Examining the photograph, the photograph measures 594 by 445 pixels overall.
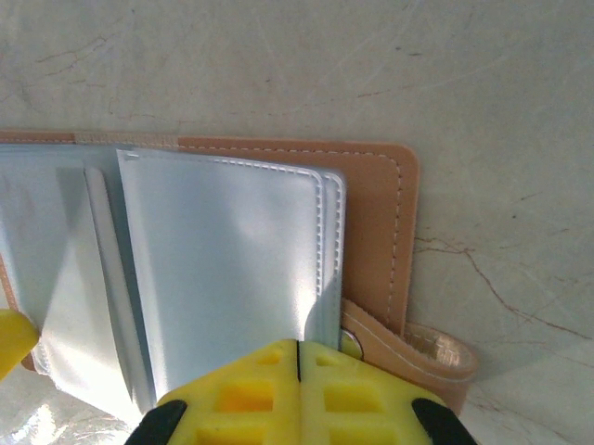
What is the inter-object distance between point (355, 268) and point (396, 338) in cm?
1.7

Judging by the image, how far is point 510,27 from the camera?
62 mm

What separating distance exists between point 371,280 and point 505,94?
0.04 m

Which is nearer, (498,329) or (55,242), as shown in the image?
(498,329)

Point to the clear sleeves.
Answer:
[224,250]

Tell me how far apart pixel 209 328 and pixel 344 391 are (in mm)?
43

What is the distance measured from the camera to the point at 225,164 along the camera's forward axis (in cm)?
8.1

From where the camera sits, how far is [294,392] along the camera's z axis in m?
0.07

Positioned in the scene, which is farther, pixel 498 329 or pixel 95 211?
pixel 95 211

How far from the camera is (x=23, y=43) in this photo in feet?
0.37

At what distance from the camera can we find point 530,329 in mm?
74

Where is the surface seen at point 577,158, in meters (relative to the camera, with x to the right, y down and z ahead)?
(0.050, -0.011, 0.063)

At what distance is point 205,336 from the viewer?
100 millimetres

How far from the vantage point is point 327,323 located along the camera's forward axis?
82mm

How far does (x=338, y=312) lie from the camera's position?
0.08m

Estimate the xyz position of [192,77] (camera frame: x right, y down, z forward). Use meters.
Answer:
(-0.025, -0.037, 0.091)

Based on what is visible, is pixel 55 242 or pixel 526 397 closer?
pixel 526 397

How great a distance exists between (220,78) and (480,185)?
0.06 meters
